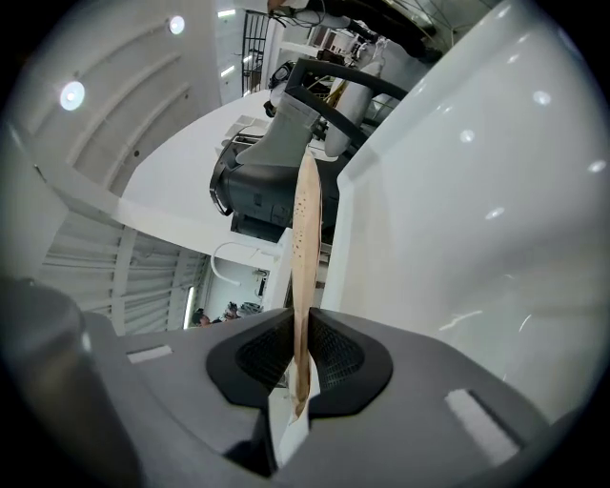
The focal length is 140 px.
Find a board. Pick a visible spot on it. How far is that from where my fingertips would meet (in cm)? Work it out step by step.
Where the fingertips would meet: at (298, 309), depth ≈ 10.7 cm
Board: at (307, 219), depth ≈ 11.0 cm
Forward = object depth - fingertip depth = 11.0 - 10.7 = 0.3 cm
Right of the fingertips ≈ 0.7 cm
Down from the fingertips ≈ -7.0 cm
Distance = √(forward² + right² + down²) = √(0.3² + 0.7² + (-7.0)²) = 7.0 cm
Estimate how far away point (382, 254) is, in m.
0.093
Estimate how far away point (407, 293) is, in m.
0.067
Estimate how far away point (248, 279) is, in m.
3.790
